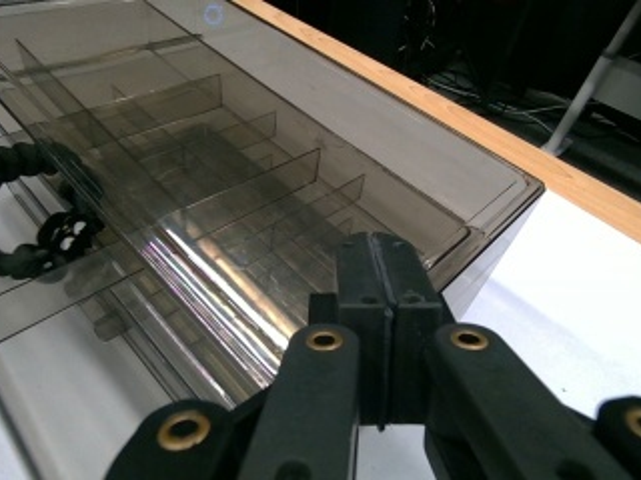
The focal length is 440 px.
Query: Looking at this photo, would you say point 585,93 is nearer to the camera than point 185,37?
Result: No
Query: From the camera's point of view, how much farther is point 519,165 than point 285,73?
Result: Estimated 14.2 centimeters.
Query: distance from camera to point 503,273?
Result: About 26.9 centimeters.
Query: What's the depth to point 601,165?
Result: 159.3 centimeters, roughly.
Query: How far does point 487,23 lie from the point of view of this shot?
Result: Its depth is about 160.0 centimeters.
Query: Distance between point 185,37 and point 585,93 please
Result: About 152.3 centimeters.
